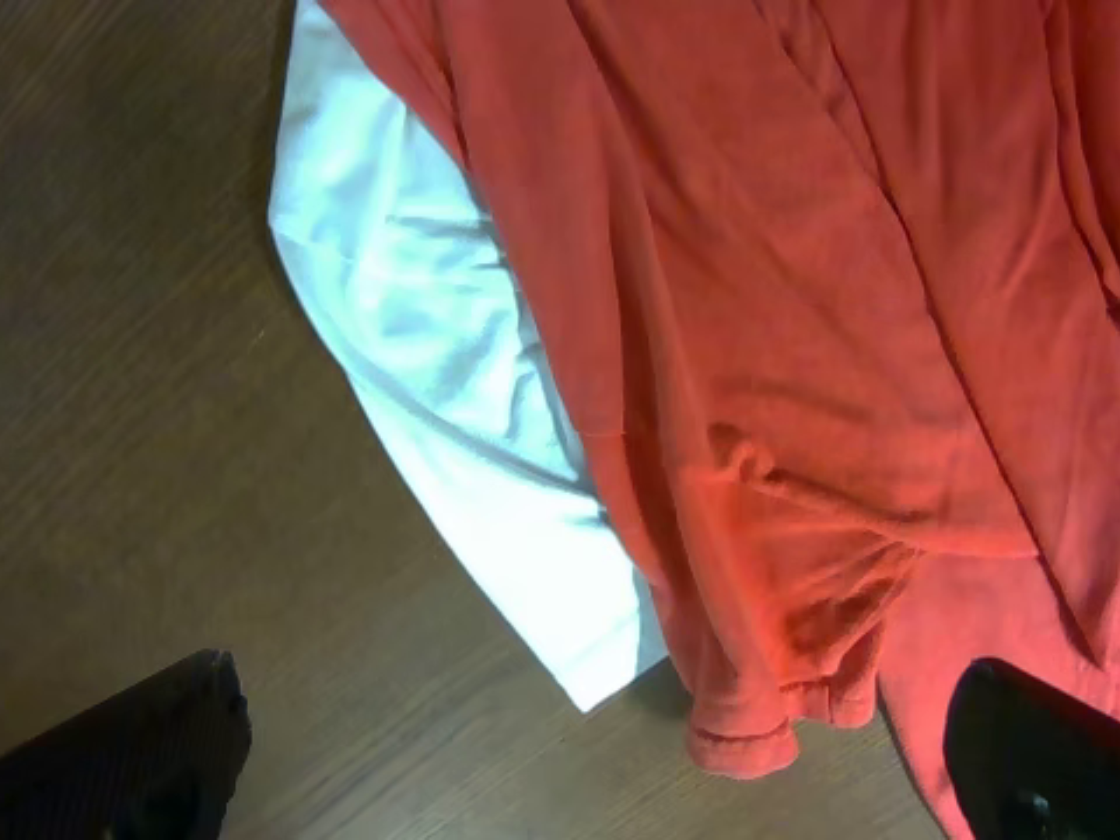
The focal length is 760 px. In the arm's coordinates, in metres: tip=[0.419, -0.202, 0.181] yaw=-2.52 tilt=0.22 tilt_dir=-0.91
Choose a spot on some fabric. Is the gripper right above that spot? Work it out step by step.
Fabric: at (402, 281)
Spot straight below the gripper: (602, 418)
Offset right in the picture ≈ -0.070 m
Offset up in the picture ≈ 0.045 m
Picture right, in the arm's axes = (cos(yaw), sin(yaw)) = (cos(-2.52), sin(-2.52)) = (-0.813, -0.582)
Picture up, in the arm's axes = (-sin(yaw), cos(yaw)) = (0.582, -0.813)
Move = offset right * picture right + offset up * picture up = -0.070 * (-0.813, -0.582) + 0.045 * (0.582, -0.813) = (0.083, 0.004) m
New position = tip + move = (0.419, -0.202) + (0.083, 0.004) = (0.502, -0.198) m
Length of the move = sqrt(0.083^2 + 0.004^2) = 0.083 m
Lined up (within 0.02 m)? 0.083 >= 0.02, so no
